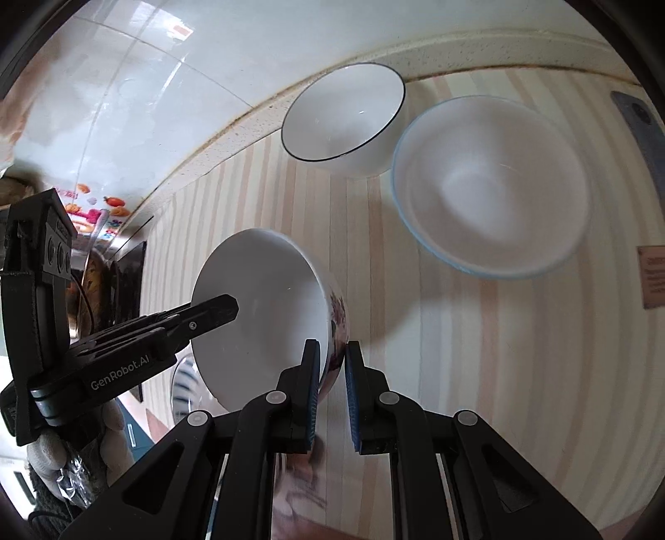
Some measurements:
(1) From where this photo was taken, how far away is the spot at (317, 185), in metres? Tell me briefly.
Solution: It's roughly 0.240 m from the lens.
(2) Measure the straight-line distance from the spot at (469, 239) to the spot at (283, 194). Answer in metres. Tell me briefly.
Solution: That's roughly 0.192 m.
(3) distance from the spot at (384, 408) to the spot at (215, 404), in metres? Tell me briefly.
Solution: I'd say 0.257 m.
(4) From the camera, how far is the spot at (384, 408), in metres? Tell me briefly.
Solution: It's about 0.070 m away.
